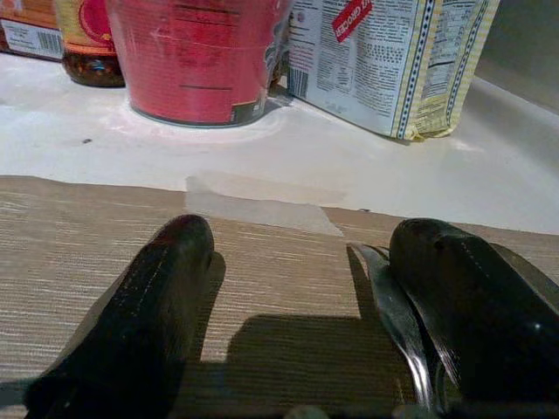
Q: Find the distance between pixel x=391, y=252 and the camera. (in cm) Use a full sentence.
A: The range from the camera to pixel x=391, y=252 is 11.3 centimeters.
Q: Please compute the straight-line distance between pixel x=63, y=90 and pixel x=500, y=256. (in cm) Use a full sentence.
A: The Euclidean distance from pixel x=63, y=90 to pixel x=500, y=256 measures 30.1 centimeters.
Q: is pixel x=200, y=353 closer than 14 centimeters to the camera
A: Yep.
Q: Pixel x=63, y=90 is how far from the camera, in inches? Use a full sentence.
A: The z-distance from the camera to pixel x=63, y=90 is 10.4 inches.
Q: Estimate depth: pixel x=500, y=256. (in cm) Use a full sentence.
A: Relative to the camera, pixel x=500, y=256 sits at a depth of 7.0 centimeters.
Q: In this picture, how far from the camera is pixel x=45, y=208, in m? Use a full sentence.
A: The camera sees pixel x=45, y=208 at a depth of 0.138 meters.
